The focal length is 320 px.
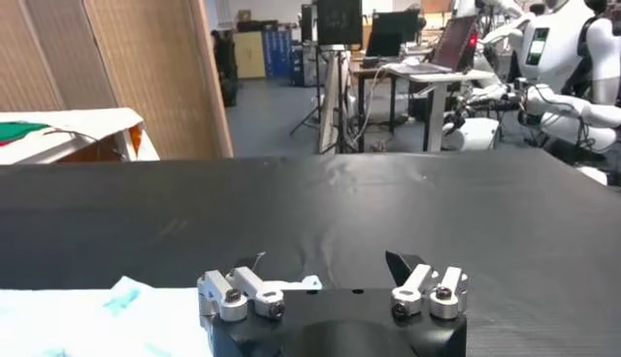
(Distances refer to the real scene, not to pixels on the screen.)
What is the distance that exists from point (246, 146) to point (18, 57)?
68.44 inches

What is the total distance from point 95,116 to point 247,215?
101.0cm

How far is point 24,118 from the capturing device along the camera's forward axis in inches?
38.29

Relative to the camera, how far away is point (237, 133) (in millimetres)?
3600

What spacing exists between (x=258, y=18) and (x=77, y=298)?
6207 millimetres

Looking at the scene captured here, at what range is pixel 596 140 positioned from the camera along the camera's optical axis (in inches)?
54.30

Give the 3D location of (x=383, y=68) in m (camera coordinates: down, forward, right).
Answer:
(-0.693, 1.907, 0.427)

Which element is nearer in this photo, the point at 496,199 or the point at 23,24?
the point at 496,199

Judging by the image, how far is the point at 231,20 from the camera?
18.480ft

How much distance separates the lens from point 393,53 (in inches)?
113.23

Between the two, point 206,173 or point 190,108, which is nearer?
point 206,173

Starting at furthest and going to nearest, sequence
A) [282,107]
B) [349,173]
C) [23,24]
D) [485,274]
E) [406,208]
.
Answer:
[282,107]
[23,24]
[349,173]
[406,208]
[485,274]

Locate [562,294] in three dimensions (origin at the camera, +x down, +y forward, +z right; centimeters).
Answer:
(9.9, 28.4, 22.5)

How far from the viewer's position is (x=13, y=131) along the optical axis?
2.838 feet

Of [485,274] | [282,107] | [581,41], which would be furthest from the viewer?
[282,107]

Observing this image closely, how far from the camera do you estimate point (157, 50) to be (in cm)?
180.6

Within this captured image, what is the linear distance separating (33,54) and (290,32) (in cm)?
436.8

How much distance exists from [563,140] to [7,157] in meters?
2.098

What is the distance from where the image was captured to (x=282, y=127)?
3669 mm

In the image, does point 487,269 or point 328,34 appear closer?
point 487,269

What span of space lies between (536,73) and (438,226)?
1563 millimetres

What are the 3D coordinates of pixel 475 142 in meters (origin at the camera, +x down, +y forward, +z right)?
(-0.331, 2.496, 1.285)

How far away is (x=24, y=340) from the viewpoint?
26.9 centimetres
